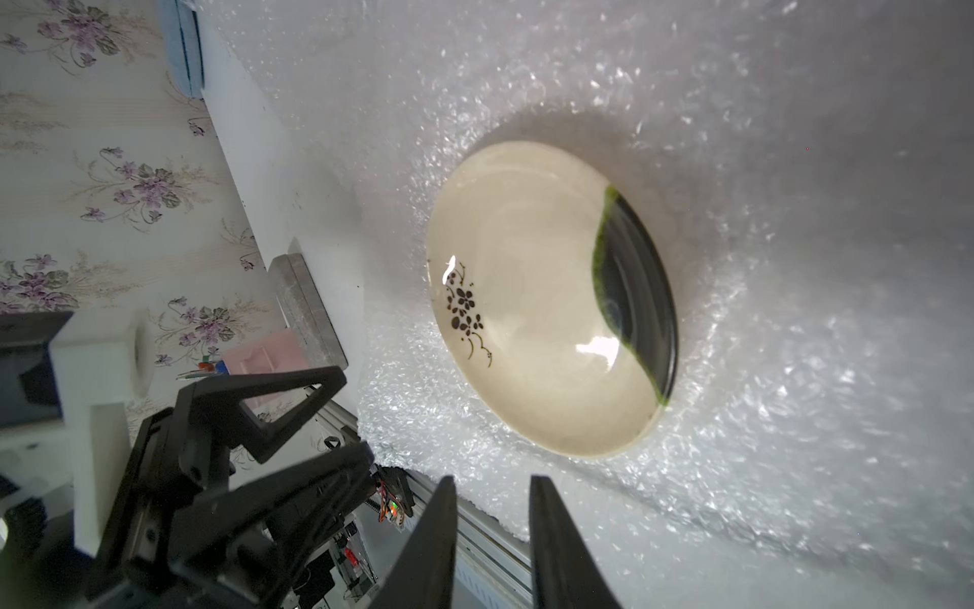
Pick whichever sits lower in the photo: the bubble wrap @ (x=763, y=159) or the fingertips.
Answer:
the fingertips
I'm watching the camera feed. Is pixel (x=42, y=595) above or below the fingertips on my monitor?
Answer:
below
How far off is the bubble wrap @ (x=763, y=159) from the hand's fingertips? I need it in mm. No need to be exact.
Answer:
125
